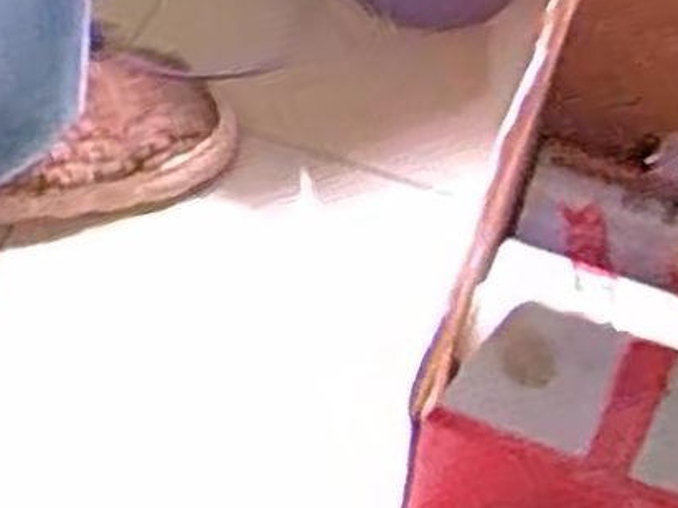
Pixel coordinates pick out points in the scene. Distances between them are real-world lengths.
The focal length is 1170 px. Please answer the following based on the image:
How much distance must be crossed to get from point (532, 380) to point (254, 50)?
2.019ft

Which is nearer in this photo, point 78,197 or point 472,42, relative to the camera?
point 78,197

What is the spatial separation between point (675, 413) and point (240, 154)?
1.561 feet

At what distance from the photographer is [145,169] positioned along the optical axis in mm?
752

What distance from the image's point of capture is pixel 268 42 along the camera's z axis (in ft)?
3.065

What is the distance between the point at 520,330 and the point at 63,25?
1.098 feet

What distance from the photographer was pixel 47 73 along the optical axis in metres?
0.617

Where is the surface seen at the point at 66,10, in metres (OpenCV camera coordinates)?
(-0.138, -0.123, 0.583)

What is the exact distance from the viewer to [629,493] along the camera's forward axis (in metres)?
0.385

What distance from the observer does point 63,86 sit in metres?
0.628

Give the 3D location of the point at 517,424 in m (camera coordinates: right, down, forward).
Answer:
(0.058, 0.055, 0.384)

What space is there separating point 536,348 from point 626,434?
39 millimetres

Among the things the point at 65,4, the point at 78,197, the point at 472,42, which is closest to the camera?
the point at 65,4

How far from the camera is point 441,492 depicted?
45.0 cm

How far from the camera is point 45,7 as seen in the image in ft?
1.899

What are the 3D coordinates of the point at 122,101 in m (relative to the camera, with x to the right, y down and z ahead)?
(-0.141, -0.100, 0.758)

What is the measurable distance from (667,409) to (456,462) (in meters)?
0.092

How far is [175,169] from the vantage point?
0.778 meters

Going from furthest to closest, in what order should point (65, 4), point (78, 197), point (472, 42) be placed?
point (472, 42)
point (78, 197)
point (65, 4)

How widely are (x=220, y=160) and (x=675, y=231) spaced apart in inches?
13.89

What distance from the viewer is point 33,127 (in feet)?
2.143

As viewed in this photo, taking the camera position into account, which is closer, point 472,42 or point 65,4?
point 65,4

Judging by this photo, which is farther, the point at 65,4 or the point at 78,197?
the point at 78,197
